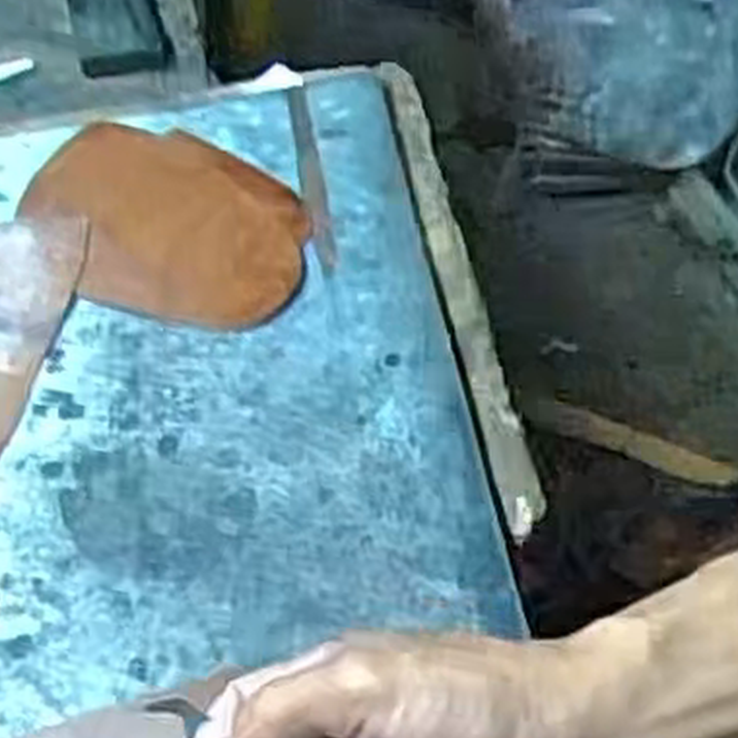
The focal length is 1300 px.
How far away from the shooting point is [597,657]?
1.244ft

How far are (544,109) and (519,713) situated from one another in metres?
1.630

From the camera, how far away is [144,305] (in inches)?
24.78

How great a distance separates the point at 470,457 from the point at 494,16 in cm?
178.5

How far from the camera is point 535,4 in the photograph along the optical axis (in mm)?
1904

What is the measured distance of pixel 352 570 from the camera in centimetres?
53.3

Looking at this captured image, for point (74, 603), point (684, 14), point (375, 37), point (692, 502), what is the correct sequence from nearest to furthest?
point (74, 603) < point (692, 502) < point (684, 14) < point (375, 37)

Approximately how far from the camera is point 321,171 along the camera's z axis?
68.1cm

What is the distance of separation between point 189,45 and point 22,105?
11.3 cm

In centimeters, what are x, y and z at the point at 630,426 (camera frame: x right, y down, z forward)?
(34.7, 7.6, 175.3)

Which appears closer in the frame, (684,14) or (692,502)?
(692,502)

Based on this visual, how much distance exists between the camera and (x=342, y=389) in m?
0.591

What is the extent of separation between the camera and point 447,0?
7.325 ft

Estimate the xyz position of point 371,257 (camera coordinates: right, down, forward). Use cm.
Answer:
(0.1, -5.5, 63.7)

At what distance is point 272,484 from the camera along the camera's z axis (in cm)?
56.0

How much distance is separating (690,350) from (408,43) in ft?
2.537

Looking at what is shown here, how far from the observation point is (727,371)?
182.2 cm

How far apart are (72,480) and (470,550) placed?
176 millimetres

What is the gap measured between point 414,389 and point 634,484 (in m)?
1.113

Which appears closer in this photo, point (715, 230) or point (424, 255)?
point (424, 255)

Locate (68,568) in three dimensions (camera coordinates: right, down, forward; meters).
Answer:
(-0.124, 0.082, 0.537)

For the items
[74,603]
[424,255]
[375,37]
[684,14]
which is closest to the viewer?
[74,603]

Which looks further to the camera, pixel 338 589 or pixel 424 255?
pixel 424 255
